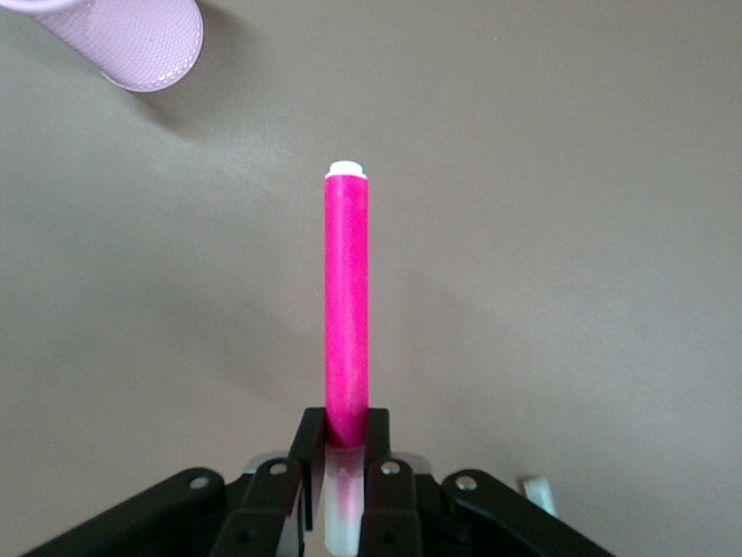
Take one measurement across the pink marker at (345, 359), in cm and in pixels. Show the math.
Actual size ≈ 1.4 cm
Endpoints: (326, 359), (368, 359)
Size in pixels = 368 − 326 = 42 px
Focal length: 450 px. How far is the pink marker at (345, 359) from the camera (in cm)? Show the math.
Depth = focal length × actual size / size in pixels = 450 × 1.4 / 42 = 15.0 cm
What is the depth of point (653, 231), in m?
0.296
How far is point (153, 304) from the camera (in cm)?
31.2
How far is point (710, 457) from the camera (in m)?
0.294
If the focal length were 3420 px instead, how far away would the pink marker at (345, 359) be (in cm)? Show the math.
Depth = focal length × actual size / size in pixels = 3420 × 1.4 / 42 = 114.0 cm
